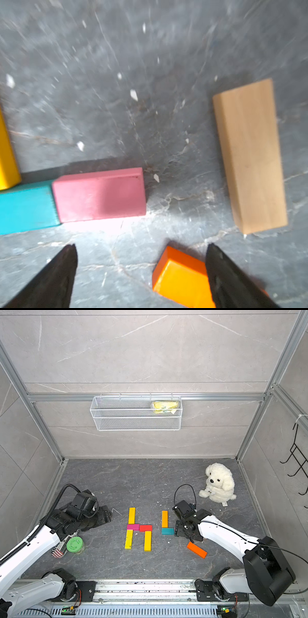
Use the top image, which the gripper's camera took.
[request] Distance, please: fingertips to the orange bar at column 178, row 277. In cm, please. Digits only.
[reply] 5.3
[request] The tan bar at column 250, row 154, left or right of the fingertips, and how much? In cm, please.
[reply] right 6.5
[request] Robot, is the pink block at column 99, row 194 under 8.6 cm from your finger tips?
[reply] Yes
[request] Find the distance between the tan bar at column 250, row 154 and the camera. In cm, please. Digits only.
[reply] 10.8
